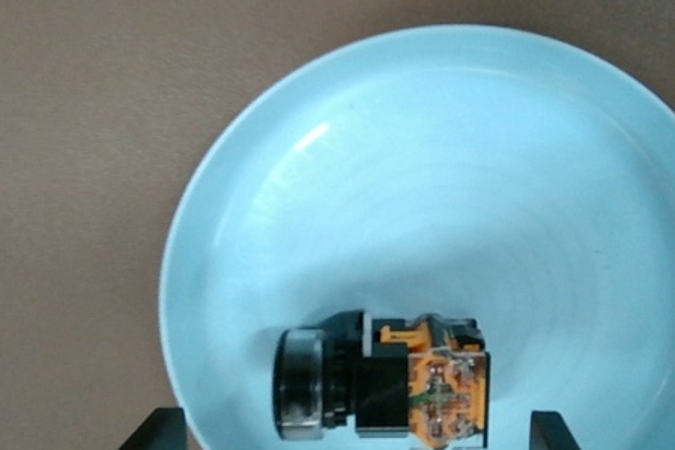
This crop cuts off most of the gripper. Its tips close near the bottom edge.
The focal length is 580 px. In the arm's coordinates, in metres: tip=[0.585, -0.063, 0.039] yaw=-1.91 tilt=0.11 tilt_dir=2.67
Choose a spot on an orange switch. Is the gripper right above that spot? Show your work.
Orange switch: at (390, 381)
Spot straight below the gripper: (360, 419)
Error right in the picture ≈ 0.009 m
Error up in the picture ≈ 0.012 m
Picture right, in the arm's axes = (cos(yaw), sin(yaw)) = (cos(-1.91), sin(-1.91)) = (-0.333, -0.943)
Picture up, in the arm's axes = (-sin(yaw), cos(yaw)) = (0.943, -0.333)
Move = error right · picture right + error up · picture up = 0.009 · (-0.333, -0.943) + 0.012 · (0.943, -0.333) = (0.008, -0.012) m
New position = tip + move = (0.585, -0.063) + (0.008, -0.012) = (0.593, -0.075) m
Length of the move = √(0.008² + (-0.012)²) = 0.014 m
Lined up (within 0.02 m)? 0.014 < 0.02, so yes
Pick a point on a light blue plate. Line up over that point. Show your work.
Light blue plate: at (511, 170)
Spot straight below the gripper: (360, 419)
Error right in the picture ≈ 0.048 m
Error up in the picture ≈ 0.071 m
Picture right, in the arm's axes = (cos(yaw), sin(yaw)) = (cos(-1.91), sin(-1.91)) = (-0.333, -0.943)
Picture up, in the arm's axes = (-sin(yaw), cos(yaw)) = (0.943, -0.333)
Move = error right · picture right + error up · picture up = 0.048 · (-0.333, -0.943) + 0.071 · (0.943, -0.333) = (0.051, -0.069) m
New position = tip + move = (0.585, -0.063) + (0.051, -0.069) = (0.636, -0.132) m
Length of the move = √(0.051² + (-0.069)²) = 0.086 m
Lined up already (within 0.02 m)? 0.086 ≥ 0.02, so no
